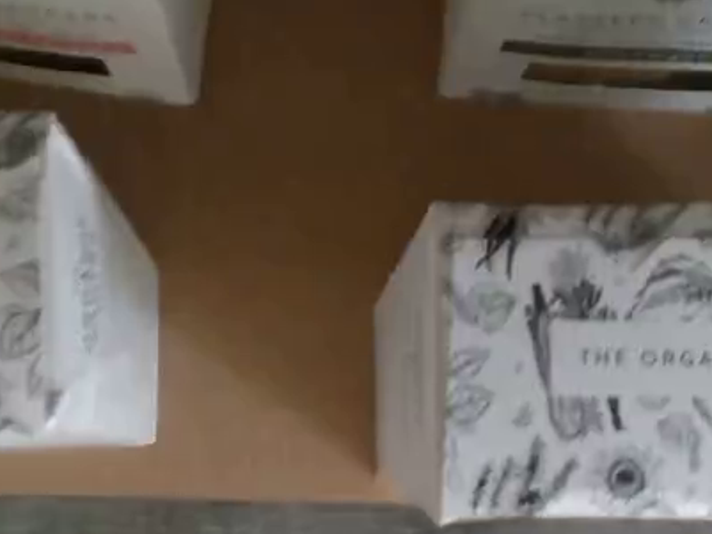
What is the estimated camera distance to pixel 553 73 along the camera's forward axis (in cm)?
37.6

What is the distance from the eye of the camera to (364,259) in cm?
39.7

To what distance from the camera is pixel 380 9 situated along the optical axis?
41.1cm

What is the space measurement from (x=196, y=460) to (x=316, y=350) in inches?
2.35

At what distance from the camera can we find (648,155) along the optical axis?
0.410 meters

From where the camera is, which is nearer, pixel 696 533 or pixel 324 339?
pixel 324 339

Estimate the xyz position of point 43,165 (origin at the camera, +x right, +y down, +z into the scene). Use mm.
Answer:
(-60, -19, 208)

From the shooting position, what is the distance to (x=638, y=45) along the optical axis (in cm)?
34.9

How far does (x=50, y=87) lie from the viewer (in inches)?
15.59

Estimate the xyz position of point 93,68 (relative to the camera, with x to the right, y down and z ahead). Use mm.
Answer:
(-89, -67, 366)

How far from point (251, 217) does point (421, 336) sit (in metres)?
0.173

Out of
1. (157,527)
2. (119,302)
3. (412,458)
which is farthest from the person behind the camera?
(157,527)

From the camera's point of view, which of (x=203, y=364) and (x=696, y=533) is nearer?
(x=203, y=364)

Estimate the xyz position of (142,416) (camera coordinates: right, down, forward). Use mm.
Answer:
(-70, 49, 345)

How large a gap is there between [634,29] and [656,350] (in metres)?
0.157

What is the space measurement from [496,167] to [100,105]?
14.8cm

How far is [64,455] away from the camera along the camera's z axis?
37.8 cm

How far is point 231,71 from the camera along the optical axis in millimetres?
403

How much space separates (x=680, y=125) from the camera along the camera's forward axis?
41.3cm

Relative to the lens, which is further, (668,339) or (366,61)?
(366,61)

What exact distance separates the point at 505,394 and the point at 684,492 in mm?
39

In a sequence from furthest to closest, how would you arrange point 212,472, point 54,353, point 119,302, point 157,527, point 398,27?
1. point 157,527
2. point 398,27
3. point 212,472
4. point 119,302
5. point 54,353

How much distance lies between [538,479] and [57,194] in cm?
11.0
